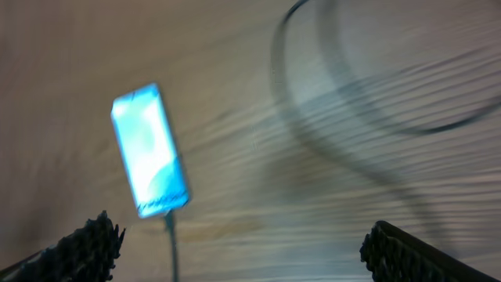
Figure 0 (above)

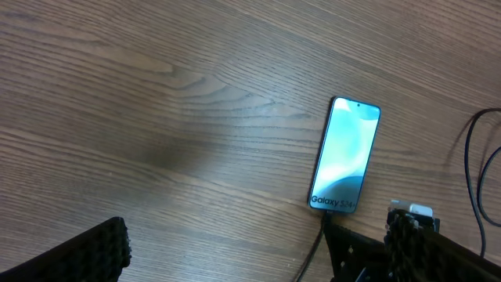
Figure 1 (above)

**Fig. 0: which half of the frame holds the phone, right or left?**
Left.

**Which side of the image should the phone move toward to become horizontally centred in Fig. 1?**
Left.

